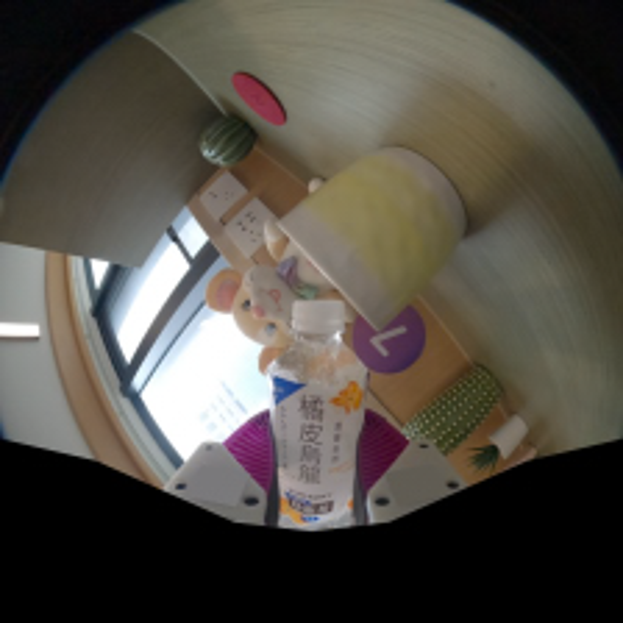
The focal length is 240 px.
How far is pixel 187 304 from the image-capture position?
1.136m

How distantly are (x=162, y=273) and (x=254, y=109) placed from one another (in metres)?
1.339

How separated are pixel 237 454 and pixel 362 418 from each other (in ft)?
0.210

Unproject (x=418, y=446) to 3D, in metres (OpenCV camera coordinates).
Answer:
(0.049, 0.063, 0.092)

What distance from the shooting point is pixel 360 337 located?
37.9cm

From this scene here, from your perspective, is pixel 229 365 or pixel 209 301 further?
pixel 229 365

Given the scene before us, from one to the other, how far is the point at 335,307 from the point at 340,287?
0.034 feet

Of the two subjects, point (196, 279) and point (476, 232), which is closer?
point (476, 232)

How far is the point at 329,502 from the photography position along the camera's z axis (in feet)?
0.352

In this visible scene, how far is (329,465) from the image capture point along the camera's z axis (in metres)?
0.105

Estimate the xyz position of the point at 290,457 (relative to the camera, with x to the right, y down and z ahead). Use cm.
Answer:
(-1.1, 7.4, 10.7)

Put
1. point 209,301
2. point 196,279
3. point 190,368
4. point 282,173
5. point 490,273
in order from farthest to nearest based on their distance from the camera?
1. point 190,368
2. point 196,279
3. point 282,173
4. point 209,301
5. point 490,273

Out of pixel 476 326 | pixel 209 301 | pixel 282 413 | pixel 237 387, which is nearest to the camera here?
pixel 282 413

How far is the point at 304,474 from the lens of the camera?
10.6 centimetres

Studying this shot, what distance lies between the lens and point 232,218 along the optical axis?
1.408 feet

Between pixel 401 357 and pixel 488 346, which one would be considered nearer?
pixel 488 346

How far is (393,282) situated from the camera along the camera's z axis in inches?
4.45

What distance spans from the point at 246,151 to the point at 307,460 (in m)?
0.430

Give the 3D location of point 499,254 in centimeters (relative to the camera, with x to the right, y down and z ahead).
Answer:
(11.0, -3.3, 10.8)

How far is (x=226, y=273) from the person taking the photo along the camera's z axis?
35.1 centimetres

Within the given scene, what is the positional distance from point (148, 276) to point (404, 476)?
5.458 ft

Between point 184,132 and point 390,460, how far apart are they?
0.526 meters

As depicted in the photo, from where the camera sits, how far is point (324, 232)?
0.108 meters
